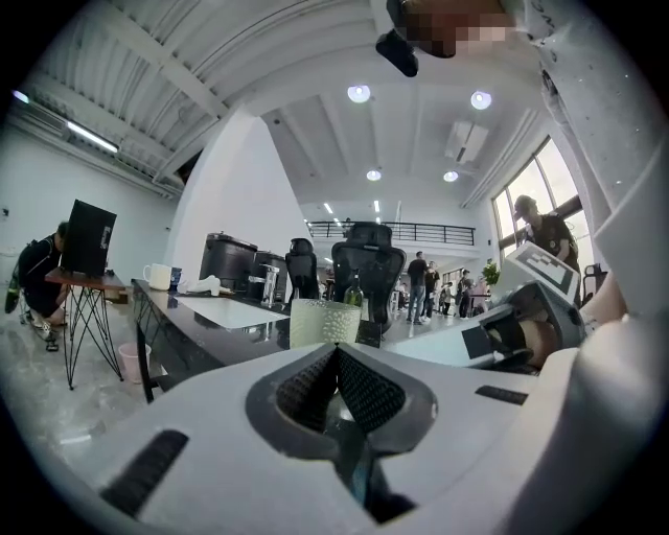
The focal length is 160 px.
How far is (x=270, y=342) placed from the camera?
0.27 metres

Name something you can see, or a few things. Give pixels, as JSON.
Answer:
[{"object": "cup", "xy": [325, 323]}]

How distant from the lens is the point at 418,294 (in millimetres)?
3476

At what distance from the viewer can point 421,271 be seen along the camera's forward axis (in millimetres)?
3226

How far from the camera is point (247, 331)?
292 millimetres

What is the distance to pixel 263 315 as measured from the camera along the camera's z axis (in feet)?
2.40

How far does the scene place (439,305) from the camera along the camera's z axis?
5.35 metres

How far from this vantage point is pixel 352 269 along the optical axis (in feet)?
3.50

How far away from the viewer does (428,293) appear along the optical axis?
3.96 metres
